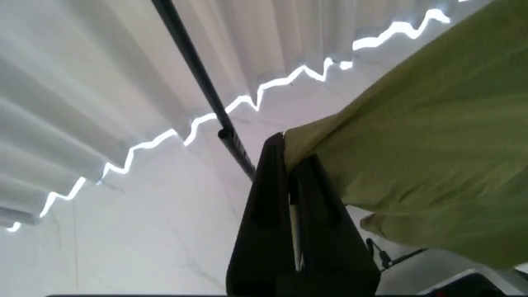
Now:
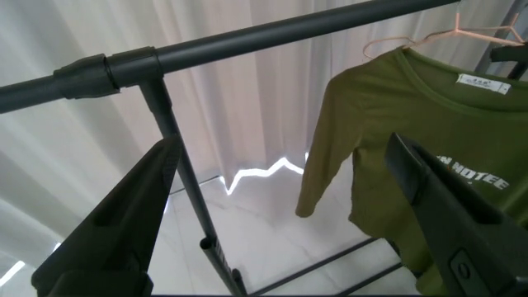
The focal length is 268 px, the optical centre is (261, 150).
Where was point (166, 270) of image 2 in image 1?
[203, 181]
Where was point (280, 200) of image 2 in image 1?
[303, 109]
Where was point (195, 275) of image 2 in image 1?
[229, 183]
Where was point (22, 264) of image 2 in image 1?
[84, 185]
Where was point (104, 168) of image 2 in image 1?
[128, 93]
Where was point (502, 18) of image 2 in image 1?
out of view
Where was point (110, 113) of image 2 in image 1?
[120, 33]
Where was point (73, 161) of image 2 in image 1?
[98, 88]
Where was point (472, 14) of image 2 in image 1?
out of view
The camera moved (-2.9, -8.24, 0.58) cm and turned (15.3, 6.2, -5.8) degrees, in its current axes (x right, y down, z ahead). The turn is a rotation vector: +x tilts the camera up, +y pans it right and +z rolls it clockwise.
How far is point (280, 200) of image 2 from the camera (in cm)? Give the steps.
Match in image 1: (303, 109)
Lens distortion: small
Without the rotation = (303, 109) rotated by (-15.3, -6.2, 5.8) degrees = (274, 184)
Shift in y = 184 - 200 = -16 px
Pixels from centre = 184 - 150 = 34 px
Depth = (focal length * move down - pixels from centre * move ahead) / shift = (268 * (-8.24) - 34 * 0.58) / (-16) = (-2208.32 - 19.72) / (-16) = -2228.04 / (-16) = 139.3 cm
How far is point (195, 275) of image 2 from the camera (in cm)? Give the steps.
Match in image 1: (229, 183)
Lens distortion: small
Without the rotation = (229, 183) rotated by (-15.3, -6.2, 5.8) degrees = (188, 256)
Shift in y = 256 - 275 = -19 px
Pixels from centre = 256 - 150 = 106 px
Depth = (focal length * move down - pixels from centre * move ahead) / shift = (268 * (-8.24) - 106 * 0.58) / (-19) = (-2208.32 - 61.48) / (-19) = -2269.8 / (-19) = 119.5 cm
